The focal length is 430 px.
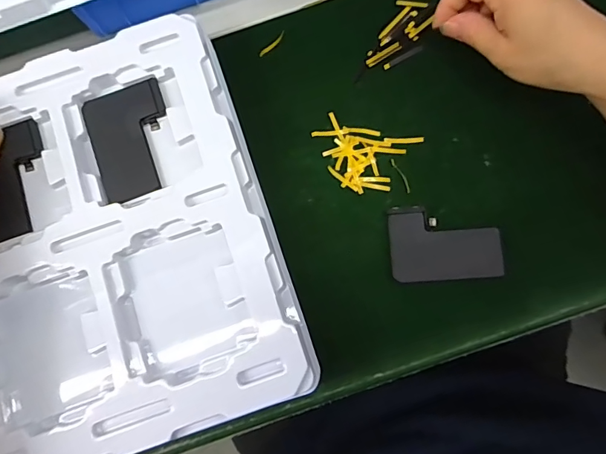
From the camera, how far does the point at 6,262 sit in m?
0.296

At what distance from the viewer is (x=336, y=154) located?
0.337 metres

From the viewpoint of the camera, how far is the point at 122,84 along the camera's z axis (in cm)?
32.3

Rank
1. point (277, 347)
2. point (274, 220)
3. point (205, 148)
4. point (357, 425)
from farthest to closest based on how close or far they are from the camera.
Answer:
point (357, 425)
point (274, 220)
point (205, 148)
point (277, 347)

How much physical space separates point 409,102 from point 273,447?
0.399 m

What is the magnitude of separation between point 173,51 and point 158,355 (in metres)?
0.212

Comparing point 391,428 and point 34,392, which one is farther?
point 391,428

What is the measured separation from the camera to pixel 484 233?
0.312 m

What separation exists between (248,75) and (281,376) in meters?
0.235

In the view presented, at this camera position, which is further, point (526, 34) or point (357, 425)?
point (357, 425)

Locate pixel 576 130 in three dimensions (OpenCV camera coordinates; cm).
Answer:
(19.9, -7.0, 30.7)

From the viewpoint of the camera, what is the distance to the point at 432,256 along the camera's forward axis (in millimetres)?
313

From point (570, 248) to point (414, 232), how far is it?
0.374 feet

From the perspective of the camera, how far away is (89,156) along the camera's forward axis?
314 mm

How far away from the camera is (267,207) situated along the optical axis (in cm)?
33.7

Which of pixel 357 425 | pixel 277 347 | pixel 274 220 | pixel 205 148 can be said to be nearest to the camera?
pixel 277 347

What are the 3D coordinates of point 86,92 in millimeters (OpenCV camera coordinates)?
(-155, -97, 318)

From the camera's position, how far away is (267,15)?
14.26 inches

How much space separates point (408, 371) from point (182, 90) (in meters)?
0.257

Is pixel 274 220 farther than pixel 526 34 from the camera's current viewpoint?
Yes

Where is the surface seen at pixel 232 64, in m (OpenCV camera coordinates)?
(-0.058, -0.133, 0.358)

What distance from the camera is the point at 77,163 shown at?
30.7cm

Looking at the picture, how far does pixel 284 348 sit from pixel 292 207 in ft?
0.366
